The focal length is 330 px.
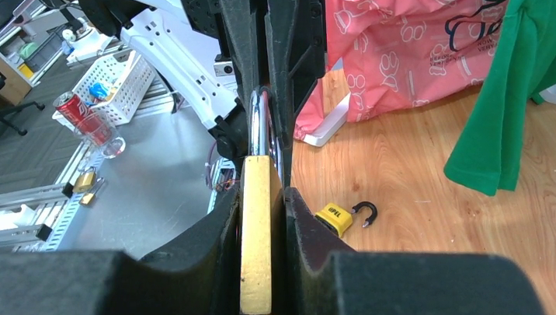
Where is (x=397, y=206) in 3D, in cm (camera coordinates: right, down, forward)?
(18.1, 7.4, 50.6)

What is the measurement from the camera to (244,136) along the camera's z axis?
54.0cm

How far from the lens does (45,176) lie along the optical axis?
2424 mm

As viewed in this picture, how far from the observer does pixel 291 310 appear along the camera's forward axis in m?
0.03

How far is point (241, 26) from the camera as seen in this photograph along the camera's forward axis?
173 mm

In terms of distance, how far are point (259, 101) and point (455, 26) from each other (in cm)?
49.9

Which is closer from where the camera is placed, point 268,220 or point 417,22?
point 268,220

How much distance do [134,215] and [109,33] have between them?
1.164ft

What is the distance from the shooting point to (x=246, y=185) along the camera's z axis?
0.11 metres

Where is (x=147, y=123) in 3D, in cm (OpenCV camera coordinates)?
(-34.6, -9.1, 88.3)

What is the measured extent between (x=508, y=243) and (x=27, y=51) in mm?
4903

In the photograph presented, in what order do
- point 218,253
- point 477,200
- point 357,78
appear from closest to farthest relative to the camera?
1. point 218,253
2. point 477,200
3. point 357,78

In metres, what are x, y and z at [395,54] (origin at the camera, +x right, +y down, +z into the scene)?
(0.191, -0.167, 0.536)

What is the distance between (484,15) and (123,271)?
58.1 cm

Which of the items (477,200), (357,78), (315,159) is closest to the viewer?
(477,200)

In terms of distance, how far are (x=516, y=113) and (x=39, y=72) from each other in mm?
4838

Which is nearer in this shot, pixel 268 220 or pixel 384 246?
pixel 268 220

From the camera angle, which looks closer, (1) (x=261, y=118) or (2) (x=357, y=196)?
(1) (x=261, y=118)

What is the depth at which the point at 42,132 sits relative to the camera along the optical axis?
2.93m

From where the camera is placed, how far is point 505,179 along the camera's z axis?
384 mm

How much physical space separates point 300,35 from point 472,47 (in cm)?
48.6

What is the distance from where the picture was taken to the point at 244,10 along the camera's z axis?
6.80 inches

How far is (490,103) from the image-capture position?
0.29 meters
